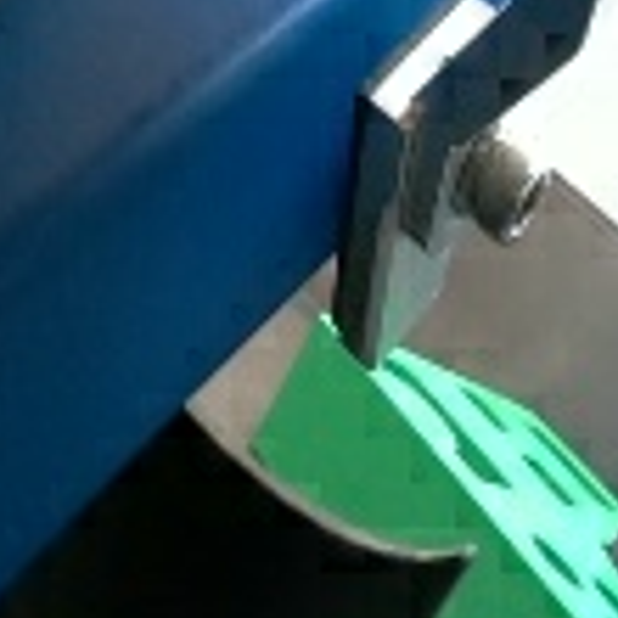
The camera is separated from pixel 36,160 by nine centimetres.
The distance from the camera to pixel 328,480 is thirty-two centimetres.
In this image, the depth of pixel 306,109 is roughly twelve centimetres.
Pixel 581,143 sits one hundred fifteen centimetres from the camera.
